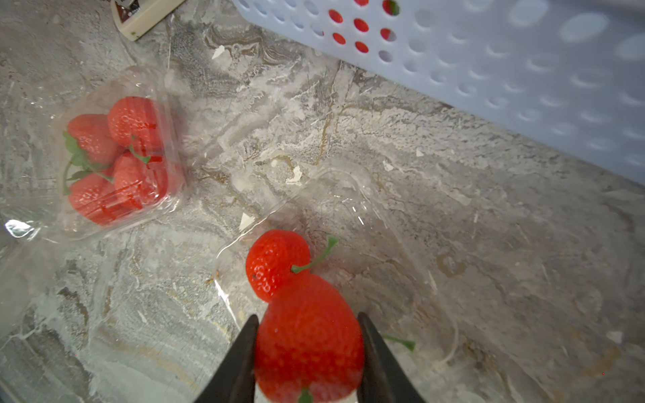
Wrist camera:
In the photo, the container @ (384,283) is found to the right of the gripper.
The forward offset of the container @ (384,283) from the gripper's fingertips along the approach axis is 40 mm.
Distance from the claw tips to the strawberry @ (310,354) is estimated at 29 mm.
